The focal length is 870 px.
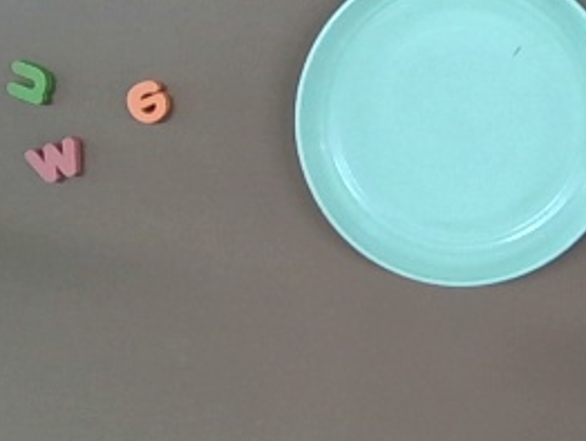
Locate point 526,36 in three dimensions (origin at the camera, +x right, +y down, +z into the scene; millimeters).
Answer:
(140, -110, 505)

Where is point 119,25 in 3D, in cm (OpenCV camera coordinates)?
(-10.6, -12.2, 56.6)

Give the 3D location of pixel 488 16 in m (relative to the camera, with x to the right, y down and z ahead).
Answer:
(0.117, -0.122, 0.507)

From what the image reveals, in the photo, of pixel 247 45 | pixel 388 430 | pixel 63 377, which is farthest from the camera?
pixel 63 377

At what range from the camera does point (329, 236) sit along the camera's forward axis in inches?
22.47

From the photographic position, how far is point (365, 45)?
1.719 ft

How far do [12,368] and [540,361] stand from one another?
0.37 m

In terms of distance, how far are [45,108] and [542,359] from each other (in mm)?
365

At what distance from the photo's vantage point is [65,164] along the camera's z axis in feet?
1.94

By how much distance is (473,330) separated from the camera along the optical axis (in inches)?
22.24

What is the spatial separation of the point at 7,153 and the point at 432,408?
0.33 metres

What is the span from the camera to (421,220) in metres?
0.55

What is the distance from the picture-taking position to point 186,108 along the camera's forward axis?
57.0 cm

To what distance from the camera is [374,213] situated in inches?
21.71

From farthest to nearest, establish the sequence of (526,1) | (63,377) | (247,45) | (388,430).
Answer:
(63,377) > (388,430) > (247,45) > (526,1)

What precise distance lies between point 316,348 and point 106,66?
22.9 centimetres

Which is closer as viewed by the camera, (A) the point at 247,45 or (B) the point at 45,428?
(A) the point at 247,45

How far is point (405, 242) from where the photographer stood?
549 mm

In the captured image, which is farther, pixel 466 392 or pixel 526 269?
pixel 466 392

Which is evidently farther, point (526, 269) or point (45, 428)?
point (45, 428)

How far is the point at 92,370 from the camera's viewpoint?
637 millimetres

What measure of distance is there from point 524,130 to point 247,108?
6.91 inches

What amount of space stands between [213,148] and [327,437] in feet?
0.70
